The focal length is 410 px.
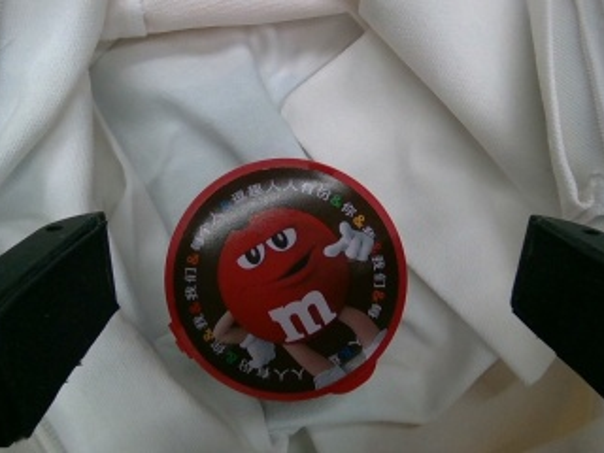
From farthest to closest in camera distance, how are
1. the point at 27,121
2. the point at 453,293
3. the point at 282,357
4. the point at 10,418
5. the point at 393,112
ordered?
1. the point at 393,112
2. the point at 453,293
3. the point at 27,121
4. the point at 282,357
5. the point at 10,418

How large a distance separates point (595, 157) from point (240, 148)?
130mm

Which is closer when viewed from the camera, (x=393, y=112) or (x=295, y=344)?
(x=295, y=344)

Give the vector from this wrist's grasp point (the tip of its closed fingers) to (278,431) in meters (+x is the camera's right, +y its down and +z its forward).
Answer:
(-0.013, 0.066, 0.023)

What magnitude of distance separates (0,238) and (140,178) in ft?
0.203

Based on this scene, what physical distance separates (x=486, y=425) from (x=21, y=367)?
0.165 meters

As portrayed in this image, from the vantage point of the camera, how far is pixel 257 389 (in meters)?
0.104

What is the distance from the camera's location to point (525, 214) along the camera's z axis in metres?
0.176

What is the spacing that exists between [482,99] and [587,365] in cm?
11.0

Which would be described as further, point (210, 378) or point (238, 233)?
point (210, 378)

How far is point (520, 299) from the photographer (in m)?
0.092

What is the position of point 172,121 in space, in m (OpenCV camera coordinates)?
(-0.059, -0.047, 0.183)

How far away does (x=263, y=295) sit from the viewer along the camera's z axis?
0.104 m

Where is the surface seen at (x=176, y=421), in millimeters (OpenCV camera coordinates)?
(-38, 59, 121)

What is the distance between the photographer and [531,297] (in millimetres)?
89

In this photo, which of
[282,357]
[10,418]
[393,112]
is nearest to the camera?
[10,418]

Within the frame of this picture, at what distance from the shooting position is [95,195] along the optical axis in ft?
0.531

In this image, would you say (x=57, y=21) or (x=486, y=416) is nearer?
(x=57, y=21)

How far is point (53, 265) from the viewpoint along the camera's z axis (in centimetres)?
6.8

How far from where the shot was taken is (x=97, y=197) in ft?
0.531

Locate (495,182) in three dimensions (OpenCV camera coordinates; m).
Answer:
(0.082, -0.019, 0.177)

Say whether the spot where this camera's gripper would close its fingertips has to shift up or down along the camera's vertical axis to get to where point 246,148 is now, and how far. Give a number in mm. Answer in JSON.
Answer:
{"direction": "up", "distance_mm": 37}

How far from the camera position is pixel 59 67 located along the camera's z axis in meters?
0.135

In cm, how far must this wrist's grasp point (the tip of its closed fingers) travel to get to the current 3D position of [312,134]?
8.6

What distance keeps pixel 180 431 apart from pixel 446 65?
0.513ft

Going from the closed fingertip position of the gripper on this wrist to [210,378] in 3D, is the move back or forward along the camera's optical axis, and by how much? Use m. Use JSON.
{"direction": "forward", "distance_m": 0.021}
